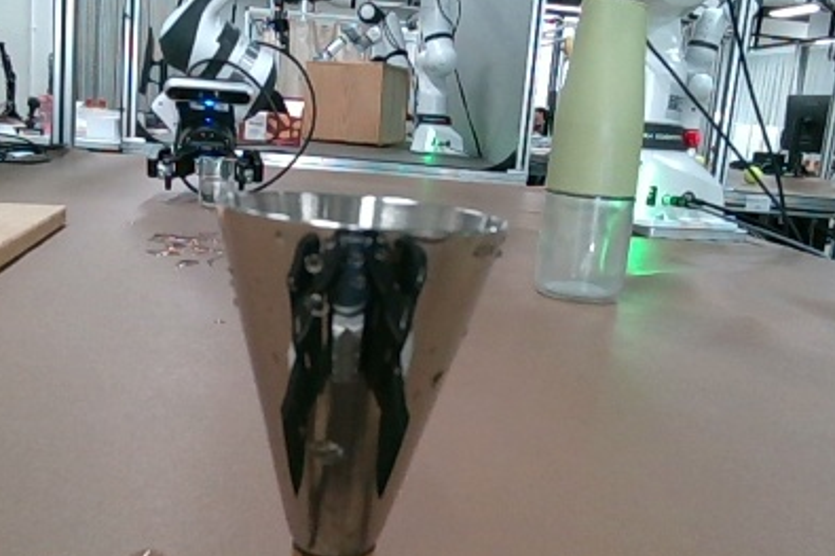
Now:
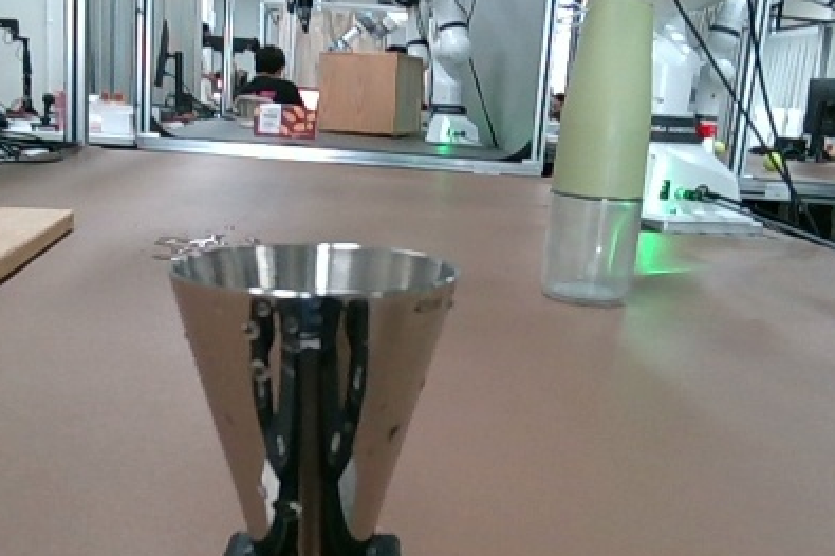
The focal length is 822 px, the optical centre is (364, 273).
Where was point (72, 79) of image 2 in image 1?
[60, 83]
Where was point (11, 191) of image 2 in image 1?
[0, 189]
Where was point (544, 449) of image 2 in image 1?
[547, 432]
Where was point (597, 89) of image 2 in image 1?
[591, 89]
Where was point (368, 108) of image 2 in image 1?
[354, 117]
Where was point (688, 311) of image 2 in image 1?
[678, 309]
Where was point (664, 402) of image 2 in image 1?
[662, 391]
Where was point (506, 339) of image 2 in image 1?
[502, 332]
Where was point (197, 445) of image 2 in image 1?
[205, 424]
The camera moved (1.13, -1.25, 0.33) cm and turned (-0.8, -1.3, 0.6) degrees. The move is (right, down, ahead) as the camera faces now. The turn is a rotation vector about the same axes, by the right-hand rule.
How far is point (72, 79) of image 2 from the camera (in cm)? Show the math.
Same point in image 1: (60, 83)
Lens distortion: small
Without the rotation = (60, 83) rotated by (0.8, 1.3, -0.6) degrees = (78, 76)
Parallax in x = 78 - 72 = 6 px, too small to triangulate
Depth by eye ≈ 177.1 cm
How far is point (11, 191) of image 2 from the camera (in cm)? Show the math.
Same point in image 1: (0, 189)
Lens distortion: small
Without the rotation = (0, 189) rotated by (0.8, 1.3, -0.6) degrees = (21, 182)
Parallax in x = 21 - 11 = 10 px
Pixels from centre = 21 - 364 = -343 px
Depth = (focal length × move right - pixels from centre × move ahead) / parallax = (822 × 1.13 - (-343) × 0.33) / 10 = (928.86 - (-113.19)) / 10 = 1042.05 / 10 = 104.2 cm
